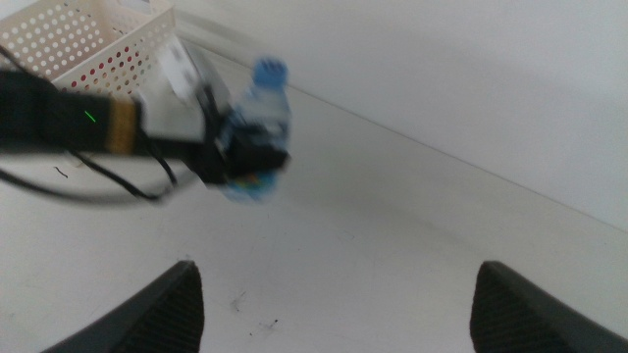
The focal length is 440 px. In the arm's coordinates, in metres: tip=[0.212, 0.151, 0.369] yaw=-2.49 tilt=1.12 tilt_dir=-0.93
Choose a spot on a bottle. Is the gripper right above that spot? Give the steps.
Bottle: pixel (257, 122)
Spot straight below the gripper: below the picture
Error right in the picture ~ -0.055 m
Error up in the picture ~ 0.264 m
Picture right, in the arm's axes = (cos(yaw), sin(yaw)) = (cos(-2.49), sin(-2.49)) = (-0.795, -0.606)
Picture up, in the arm's axes = (-sin(yaw), cos(yaw)) = (0.606, -0.795)
Move = error right * picture right + error up * picture up = -0.055 * (-0.795, -0.606) + 0.264 * (0.606, -0.795) = (0.204, -0.177) m
New position = tip + move = (0.212, 0.151) + (0.204, -0.177) = (0.416, -0.026) m
Distance to move = sqrt(0.204**2 + (-0.177)**2) = 0.270 m
Lined up (within 0.02 m)? 0.270 >= 0.02, so no
